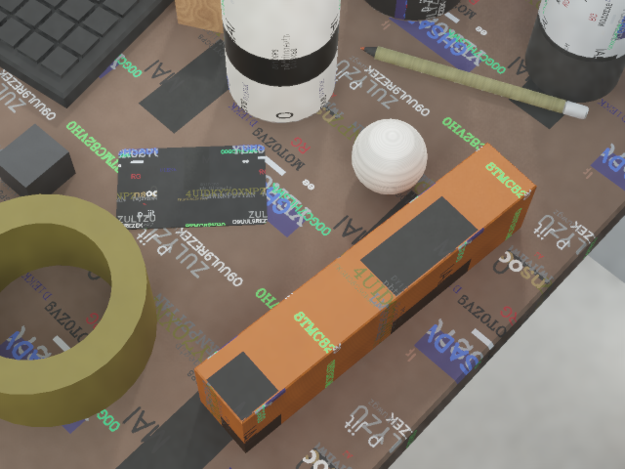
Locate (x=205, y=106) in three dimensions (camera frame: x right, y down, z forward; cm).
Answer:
(-6.5, -7.7, 64.7)

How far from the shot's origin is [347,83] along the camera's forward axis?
65.8 centimetres

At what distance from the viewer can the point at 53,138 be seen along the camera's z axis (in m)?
0.634

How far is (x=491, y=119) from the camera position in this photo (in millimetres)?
647

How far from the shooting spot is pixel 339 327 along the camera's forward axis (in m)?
0.528

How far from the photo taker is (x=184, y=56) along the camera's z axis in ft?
2.184

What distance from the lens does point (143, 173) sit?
62.3cm

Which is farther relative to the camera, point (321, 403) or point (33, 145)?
point (33, 145)

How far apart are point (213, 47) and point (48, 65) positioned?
0.334 feet

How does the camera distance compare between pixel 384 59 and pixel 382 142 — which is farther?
pixel 384 59

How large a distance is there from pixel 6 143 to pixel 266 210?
0.161 m

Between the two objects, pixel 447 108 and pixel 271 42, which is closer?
pixel 271 42

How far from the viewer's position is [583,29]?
1.962 ft

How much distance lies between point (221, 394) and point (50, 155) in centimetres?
18.3

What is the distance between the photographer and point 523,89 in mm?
648

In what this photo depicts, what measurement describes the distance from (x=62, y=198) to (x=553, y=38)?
293mm

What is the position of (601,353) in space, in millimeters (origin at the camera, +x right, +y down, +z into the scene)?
(392, 161, 1451)
